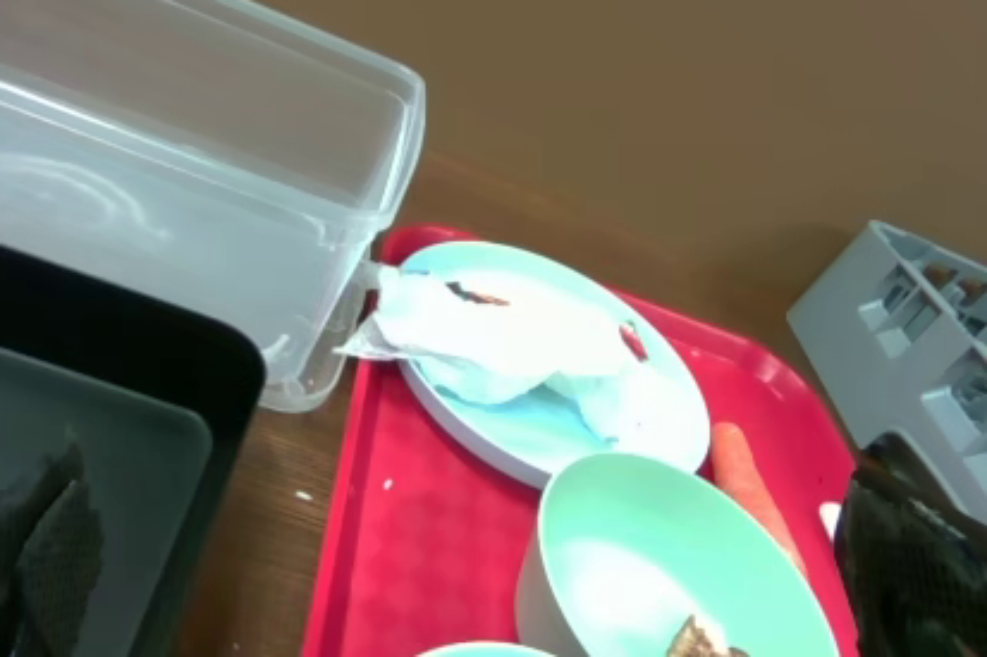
Question: To push the mint-green bowl near (x=648, y=555) out of the shot without it ever being centred, should the camera turn right or left?
Answer: left

Question: To slide the mint-green bowl near (x=648, y=555) to the nearest side edge of the photo, which way should it move, right or left?
Answer: right

